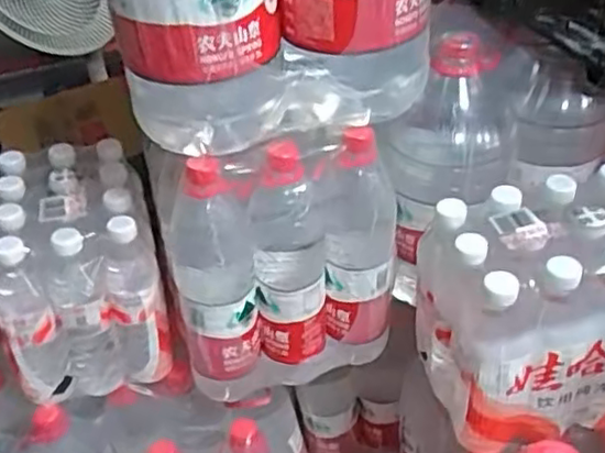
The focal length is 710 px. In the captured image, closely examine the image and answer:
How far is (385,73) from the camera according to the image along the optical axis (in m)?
0.722

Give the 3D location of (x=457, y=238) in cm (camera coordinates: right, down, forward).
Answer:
(15.4, 1.2, 70.6)

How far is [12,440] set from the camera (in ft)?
2.958

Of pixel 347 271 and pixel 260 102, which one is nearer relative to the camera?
pixel 260 102

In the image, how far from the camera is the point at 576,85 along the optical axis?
0.885 metres

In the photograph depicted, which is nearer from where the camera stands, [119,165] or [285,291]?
[285,291]

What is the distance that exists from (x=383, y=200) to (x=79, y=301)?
35.6 cm

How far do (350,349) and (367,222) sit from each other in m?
0.179

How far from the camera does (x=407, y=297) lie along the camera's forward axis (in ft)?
3.070

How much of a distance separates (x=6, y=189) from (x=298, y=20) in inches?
16.07

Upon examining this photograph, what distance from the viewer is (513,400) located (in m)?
0.707

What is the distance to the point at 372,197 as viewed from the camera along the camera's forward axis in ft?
2.528

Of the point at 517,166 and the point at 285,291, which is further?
the point at 517,166

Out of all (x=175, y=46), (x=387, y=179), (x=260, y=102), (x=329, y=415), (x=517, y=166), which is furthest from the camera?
(x=329, y=415)

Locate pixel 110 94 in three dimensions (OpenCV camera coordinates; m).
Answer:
(-0.358, -0.246, 1.336)

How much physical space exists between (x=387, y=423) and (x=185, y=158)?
0.553 meters

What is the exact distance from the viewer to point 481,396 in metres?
0.699

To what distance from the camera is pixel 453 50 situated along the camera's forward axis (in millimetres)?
779

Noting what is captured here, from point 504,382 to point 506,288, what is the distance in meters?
0.101

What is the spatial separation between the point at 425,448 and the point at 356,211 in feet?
1.350

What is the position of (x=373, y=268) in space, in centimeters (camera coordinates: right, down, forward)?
(8.0, 4.8, 79.4)

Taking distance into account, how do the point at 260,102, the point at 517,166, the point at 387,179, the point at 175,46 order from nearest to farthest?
1. the point at 175,46
2. the point at 260,102
3. the point at 387,179
4. the point at 517,166

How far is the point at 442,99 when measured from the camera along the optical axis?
0.880m
